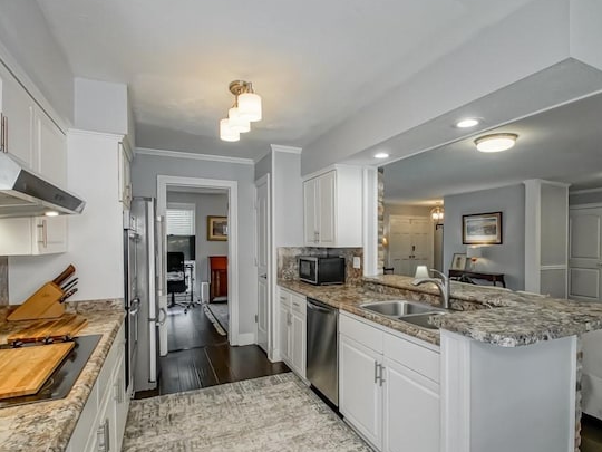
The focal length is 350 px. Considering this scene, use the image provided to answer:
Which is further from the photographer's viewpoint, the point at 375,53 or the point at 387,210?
the point at 387,210

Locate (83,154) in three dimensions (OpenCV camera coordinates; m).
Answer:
(-1.47, -0.48, 2.49)

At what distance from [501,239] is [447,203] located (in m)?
1.61

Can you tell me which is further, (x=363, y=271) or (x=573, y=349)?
(x=363, y=271)

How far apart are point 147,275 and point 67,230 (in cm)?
87

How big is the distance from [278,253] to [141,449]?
2.15 metres

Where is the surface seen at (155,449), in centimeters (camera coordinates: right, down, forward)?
(-94, 146, 234)

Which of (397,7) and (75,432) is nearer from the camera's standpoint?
(75,432)

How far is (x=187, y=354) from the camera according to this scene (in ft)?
13.8

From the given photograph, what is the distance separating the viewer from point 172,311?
6614mm

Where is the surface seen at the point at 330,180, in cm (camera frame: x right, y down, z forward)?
(30, -45, 348)

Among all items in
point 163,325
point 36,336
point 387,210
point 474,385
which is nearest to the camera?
point 474,385

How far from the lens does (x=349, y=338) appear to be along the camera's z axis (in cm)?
251

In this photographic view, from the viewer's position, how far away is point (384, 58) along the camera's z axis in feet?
6.70

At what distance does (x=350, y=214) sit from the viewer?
348 centimetres

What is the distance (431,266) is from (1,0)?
34.1ft

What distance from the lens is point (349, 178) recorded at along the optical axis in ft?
11.3

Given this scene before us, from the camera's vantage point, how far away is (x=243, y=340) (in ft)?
14.8

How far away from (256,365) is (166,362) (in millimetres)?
1026

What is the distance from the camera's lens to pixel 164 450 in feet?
7.62

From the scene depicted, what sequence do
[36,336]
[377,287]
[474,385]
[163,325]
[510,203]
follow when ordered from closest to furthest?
[474,385] → [36,336] → [377,287] → [163,325] → [510,203]

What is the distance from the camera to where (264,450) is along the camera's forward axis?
229 centimetres

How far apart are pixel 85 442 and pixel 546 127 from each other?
3912 millimetres
